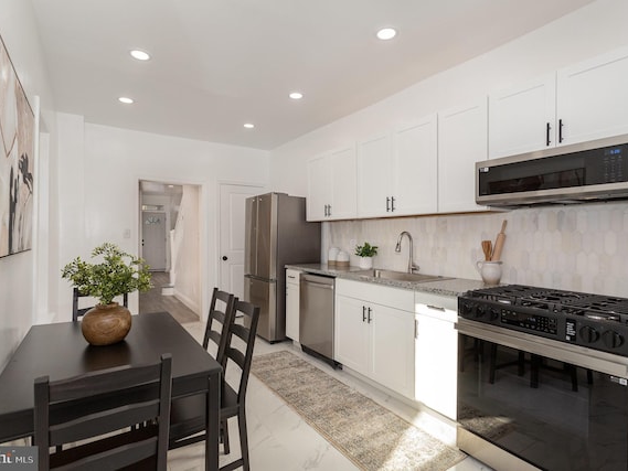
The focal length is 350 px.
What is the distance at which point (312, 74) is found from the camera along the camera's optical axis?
2.99 meters

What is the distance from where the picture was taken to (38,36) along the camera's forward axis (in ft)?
7.79

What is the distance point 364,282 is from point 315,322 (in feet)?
2.96

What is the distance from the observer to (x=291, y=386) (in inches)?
118

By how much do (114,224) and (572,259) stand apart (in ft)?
15.7

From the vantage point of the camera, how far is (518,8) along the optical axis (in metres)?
2.11

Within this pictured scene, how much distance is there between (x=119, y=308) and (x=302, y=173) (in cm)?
349

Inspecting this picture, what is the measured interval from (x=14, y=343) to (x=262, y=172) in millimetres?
4322

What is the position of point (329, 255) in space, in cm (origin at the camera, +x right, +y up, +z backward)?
(18, -24, -419)

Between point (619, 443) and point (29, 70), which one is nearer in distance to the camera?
point (619, 443)

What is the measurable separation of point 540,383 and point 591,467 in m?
0.36

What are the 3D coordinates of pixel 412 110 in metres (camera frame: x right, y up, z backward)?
(0.91, 1.16, -3.24)

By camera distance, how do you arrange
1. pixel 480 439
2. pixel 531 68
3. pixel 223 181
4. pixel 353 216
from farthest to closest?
pixel 223 181, pixel 353 216, pixel 531 68, pixel 480 439

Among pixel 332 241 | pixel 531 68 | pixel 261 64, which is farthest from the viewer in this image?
pixel 332 241

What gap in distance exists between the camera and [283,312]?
421cm

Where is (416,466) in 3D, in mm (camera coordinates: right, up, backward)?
(581, -1307, -1983)

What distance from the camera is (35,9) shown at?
7.04ft

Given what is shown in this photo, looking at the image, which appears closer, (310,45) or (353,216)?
(310,45)

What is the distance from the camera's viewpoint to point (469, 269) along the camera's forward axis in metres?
2.82

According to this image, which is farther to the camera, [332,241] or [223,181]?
[223,181]

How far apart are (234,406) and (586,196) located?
2124mm

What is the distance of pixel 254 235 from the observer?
14.8 feet

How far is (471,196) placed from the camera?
2444 millimetres
